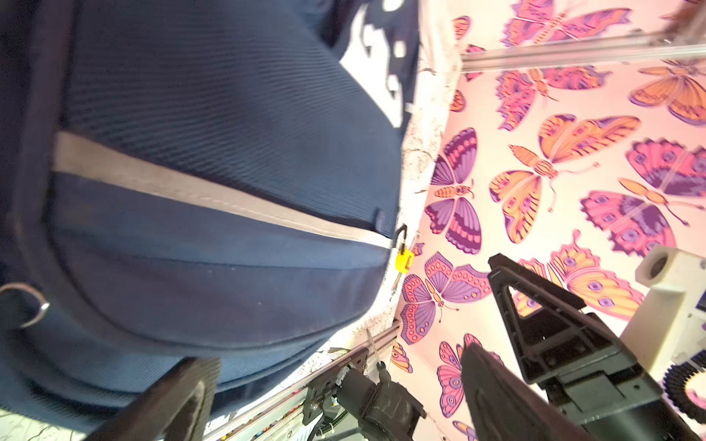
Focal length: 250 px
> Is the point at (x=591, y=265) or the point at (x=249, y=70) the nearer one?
From the camera's viewpoint, the closer of the point at (x=591, y=265) and the point at (x=249, y=70) is the point at (x=249, y=70).
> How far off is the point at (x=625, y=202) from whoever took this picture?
From the lens, the point at (x=625, y=202) is about 51.5 cm away.
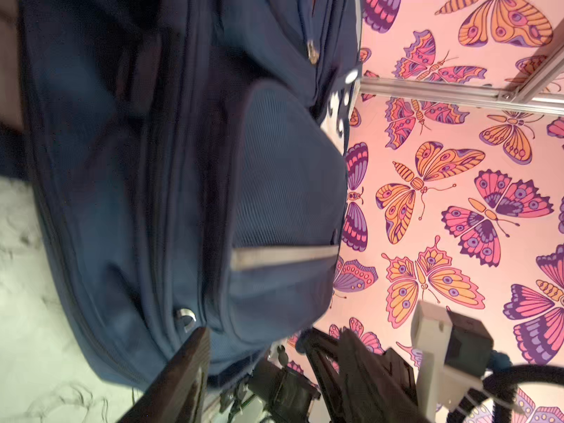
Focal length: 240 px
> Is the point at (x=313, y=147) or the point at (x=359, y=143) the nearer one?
From the camera's viewpoint, the closer of the point at (x=313, y=147) and the point at (x=359, y=143) is the point at (x=313, y=147).
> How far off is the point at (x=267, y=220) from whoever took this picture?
From the lens, the point at (x=267, y=220) is about 15.2 cm away.
